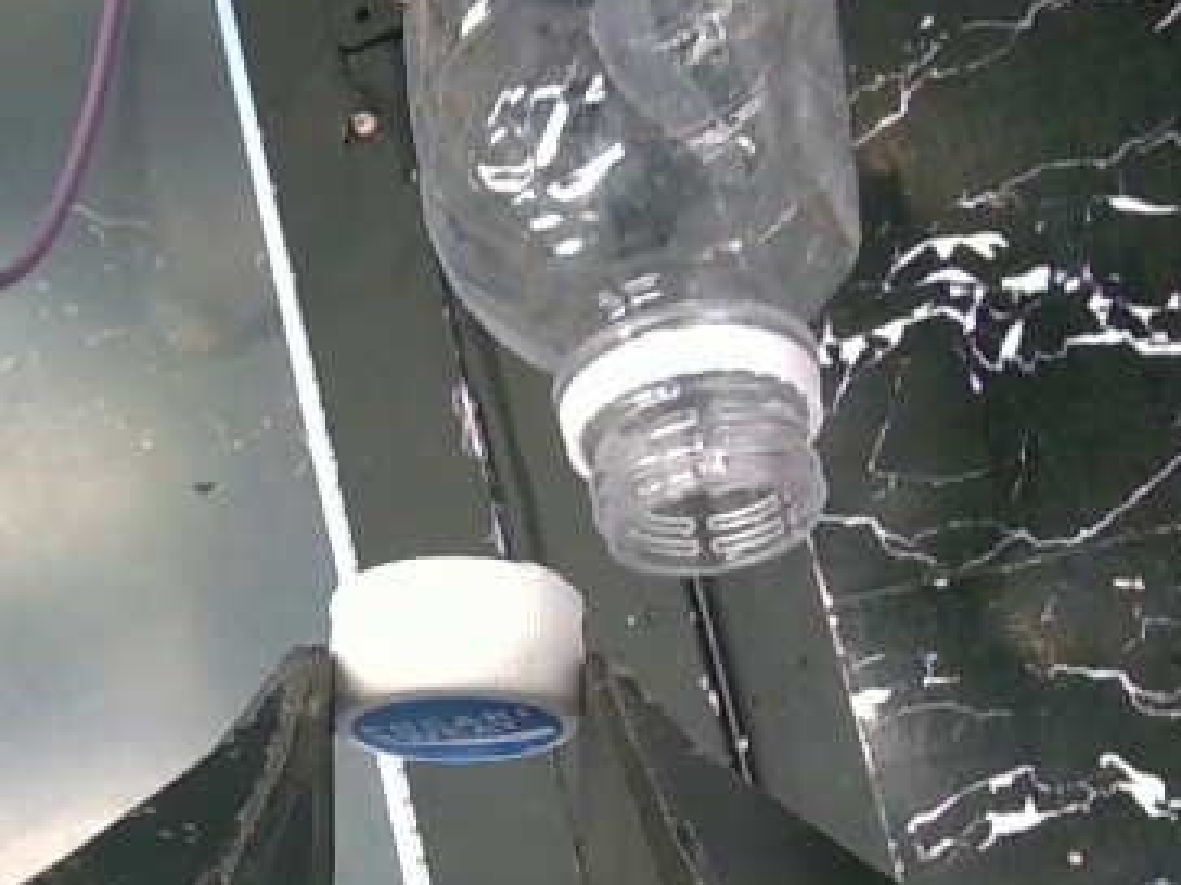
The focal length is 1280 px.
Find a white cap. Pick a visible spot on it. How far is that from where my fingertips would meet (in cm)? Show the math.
Where the fingertips would meet: pixel (466, 661), depth: about 14.9 cm
White cap: pixel (457, 652), depth: about 13.6 cm
Forward = object depth - fingertip depth = 13.6 - 14.9 = -1.3 cm
Right of the fingertips: about -0.1 cm
Down from the fingertips: about -0.3 cm
Straight-line distance = sqrt(forward^2 + right^2 + down^2) = sqrt((-1.3)^2 + (-0.1)^2 + (-0.3)^2) = 1.3 cm
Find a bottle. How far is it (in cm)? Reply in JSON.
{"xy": [632, 131], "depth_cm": 15.0}
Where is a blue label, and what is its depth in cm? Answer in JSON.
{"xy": [457, 727], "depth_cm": 14.4}
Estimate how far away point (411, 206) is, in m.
0.481
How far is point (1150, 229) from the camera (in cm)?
39.3
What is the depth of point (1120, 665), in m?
0.391
